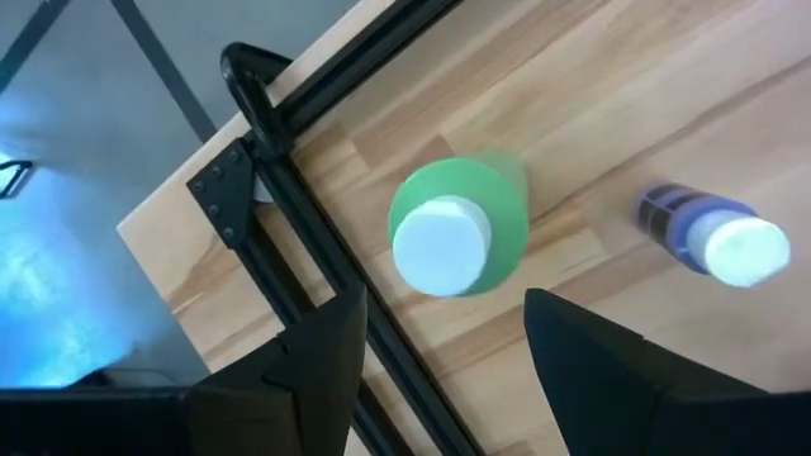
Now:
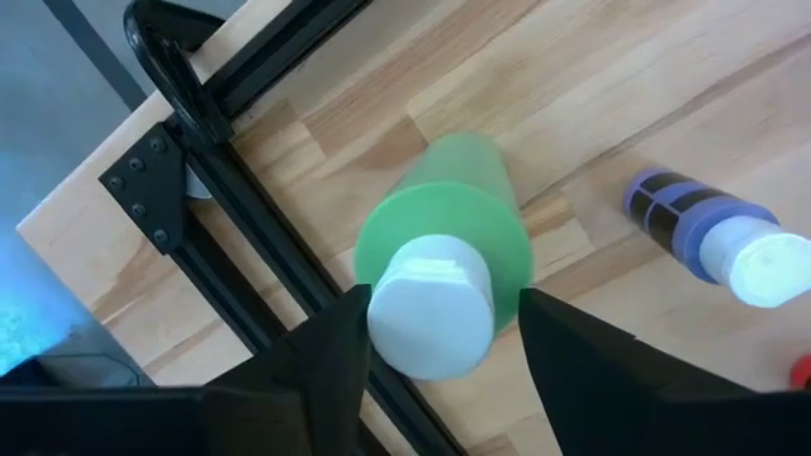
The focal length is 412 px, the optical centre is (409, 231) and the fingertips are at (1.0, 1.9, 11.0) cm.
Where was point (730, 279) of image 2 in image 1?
[709, 262]
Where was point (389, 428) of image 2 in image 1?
[416, 428]
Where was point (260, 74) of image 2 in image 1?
[319, 100]
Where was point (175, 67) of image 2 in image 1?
[254, 94]
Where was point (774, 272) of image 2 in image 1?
[745, 253]
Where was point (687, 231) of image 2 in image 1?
[676, 224]
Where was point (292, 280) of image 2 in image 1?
[334, 276]
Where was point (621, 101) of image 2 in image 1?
[629, 122]
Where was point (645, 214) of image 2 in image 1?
[648, 219]
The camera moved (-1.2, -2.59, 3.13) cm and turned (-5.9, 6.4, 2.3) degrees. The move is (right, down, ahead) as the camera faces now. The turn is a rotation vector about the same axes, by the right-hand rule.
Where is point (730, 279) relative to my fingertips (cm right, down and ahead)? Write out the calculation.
Same point in image 1: (709, 262)
Lens distortion: small
Without the rotation = (709, 262) rotated by (5.9, -6.4, -2.3) degrees = (643, 208)
Disparity in x = 643 - 730 = -87 px
Pixels from centre = 643 - 409 = 234 px
Depth = (focal length · move right - pixels from centre · move ahead) / disparity = (412 · (-1.2) - 234 · 3.13) / (-87) = (-494.4 - 732.42) / (-87) = -1226.82 / (-87) = 14.1 cm
Right of the camera ≈ 11.2 cm
Down from the camera ≈ 1.7 cm
From the fingertips = (right, down, depth) - fingertips = (11.2, 1.7, 14.1) - (1.0, 1.9, 11.0) = (10.2, -0.2, 3.1) cm
Between the fingers? no
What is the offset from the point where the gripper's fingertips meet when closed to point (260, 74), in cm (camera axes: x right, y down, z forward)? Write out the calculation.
Same point in image 1: (319, 100)
Lens distortion: small
Without the rotation = (319, 100) rotated by (5.9, -6.4, -2.3) degrees = (258, 51)
Disparity in y = 51 - 74 = -23 px
Pixels from centre = 51 - 231 = -180 px
Depth = (focal length · move down - pixels from centre · move ahead) / disparity = (412 · (-2.59) - (-180) · 3.13) / (-23) = (-1067.08 - (-563.4)) / (-23) = -503.68 / (-23) = 21.9 cm
Right of the camera = (x - centre x) · depth / focal length = (260 - 409) · 21.9 / 412 = -7.9 cm
Down from the camera = (y - centre y) · depth / focal length = (74 - 231) · 21.9 / 412 = -8.3 cm
From the fingertips = (right, down, depth) - fingertips = (-7.9, -8.3, 21.9) - (1.0, 1.9, 11.0) = (-8.9, -10.2, 10.9) cm
Between the fingers? no
